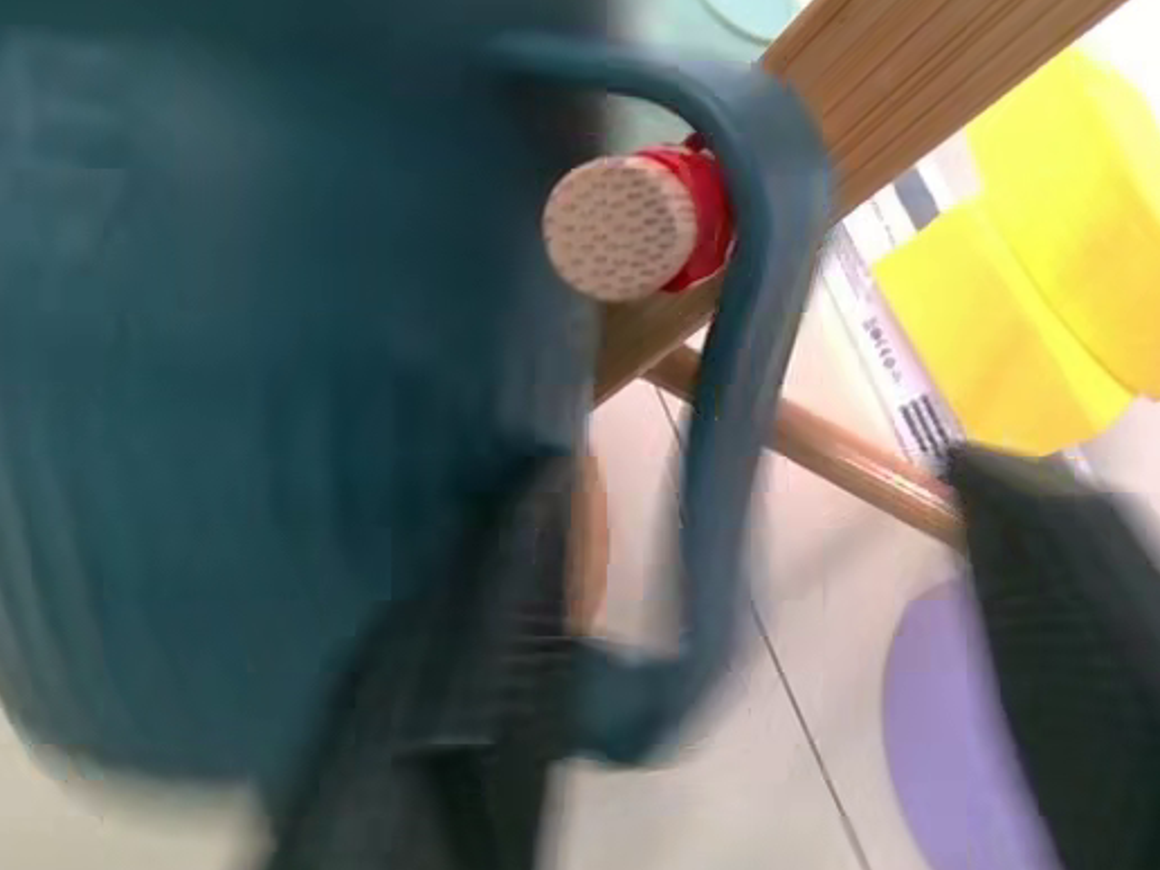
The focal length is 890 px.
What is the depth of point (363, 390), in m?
0.083
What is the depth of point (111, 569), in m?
0.086
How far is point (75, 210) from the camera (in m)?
0.072
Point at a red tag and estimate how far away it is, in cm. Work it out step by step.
Location: (684, 214)
Opposite edges: (546, 247), (730, 204)
Size in pixels = √((730 - 546)² + (247 - 204)²) = 189 px
Actual size ≈ 1.7 cm
Depth = focal length × actual size / size in pixels = 890 × 1.7 / 189 = 8.0 cm
